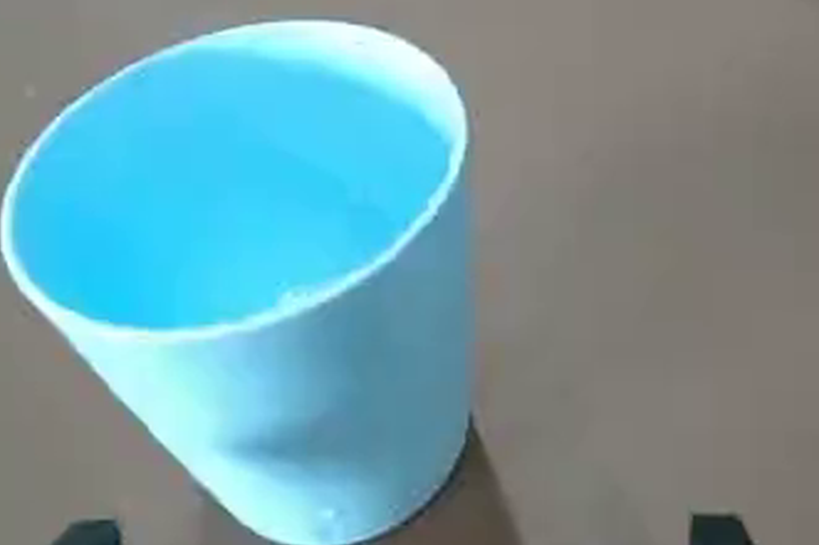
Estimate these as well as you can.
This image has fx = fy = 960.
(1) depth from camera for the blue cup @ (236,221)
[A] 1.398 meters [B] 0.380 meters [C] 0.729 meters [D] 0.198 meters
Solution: [D] 0.198 meters
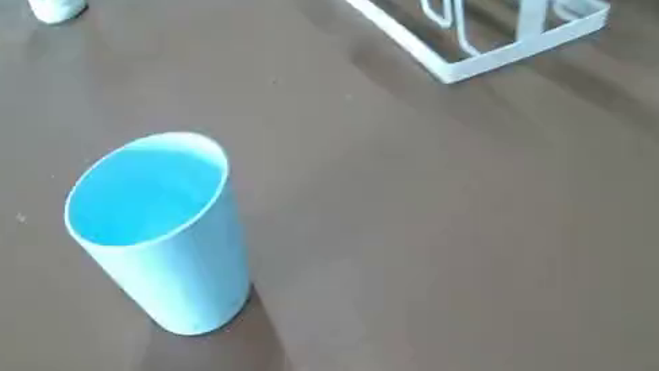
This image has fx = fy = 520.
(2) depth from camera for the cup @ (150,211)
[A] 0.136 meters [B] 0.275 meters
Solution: [B] 0.275 meters
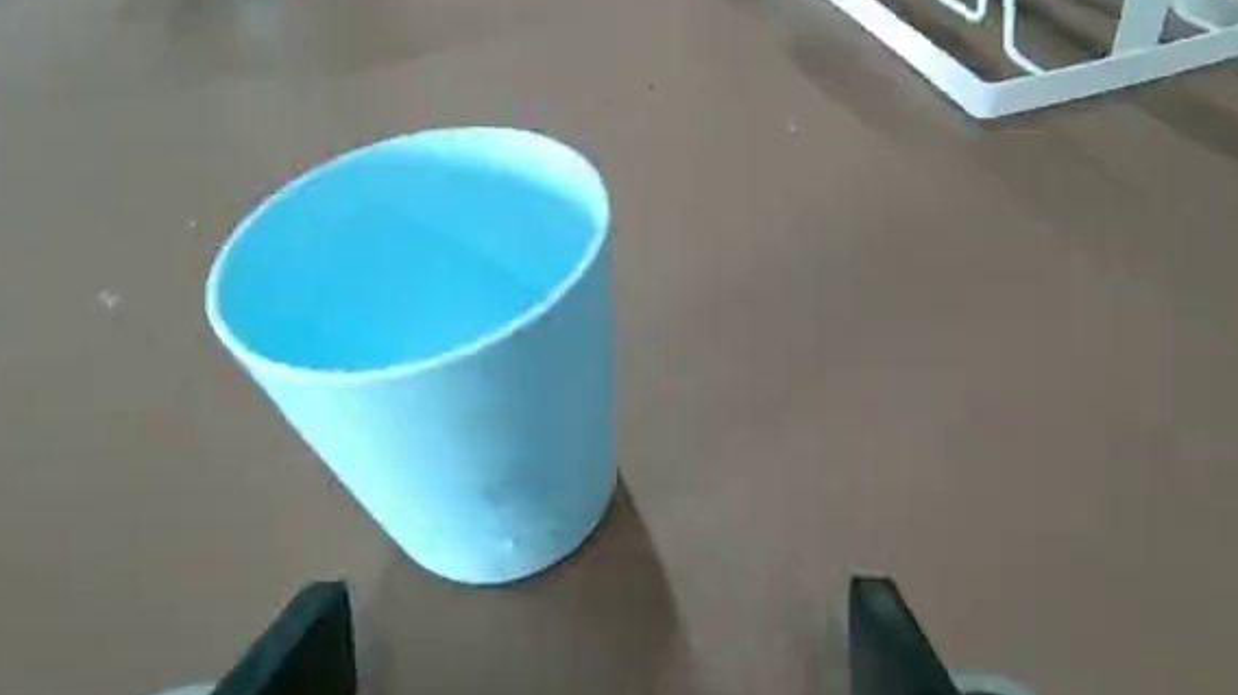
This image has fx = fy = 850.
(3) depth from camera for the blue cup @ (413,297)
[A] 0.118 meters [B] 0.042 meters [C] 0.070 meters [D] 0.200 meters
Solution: [D] 0.200 meters
